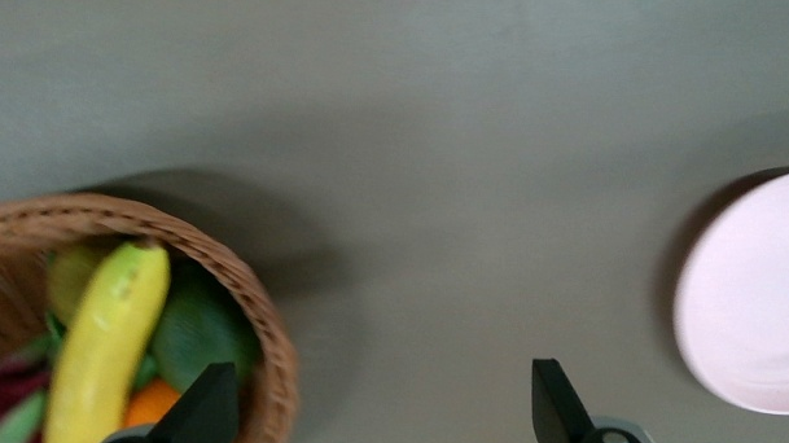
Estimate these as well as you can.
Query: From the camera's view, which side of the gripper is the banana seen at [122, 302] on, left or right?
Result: left
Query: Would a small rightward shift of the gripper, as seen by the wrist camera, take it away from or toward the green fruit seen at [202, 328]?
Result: away from
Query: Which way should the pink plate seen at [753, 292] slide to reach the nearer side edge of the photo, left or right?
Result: right
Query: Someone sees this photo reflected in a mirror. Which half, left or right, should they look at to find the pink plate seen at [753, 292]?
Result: left
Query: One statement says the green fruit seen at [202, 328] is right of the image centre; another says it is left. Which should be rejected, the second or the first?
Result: the first
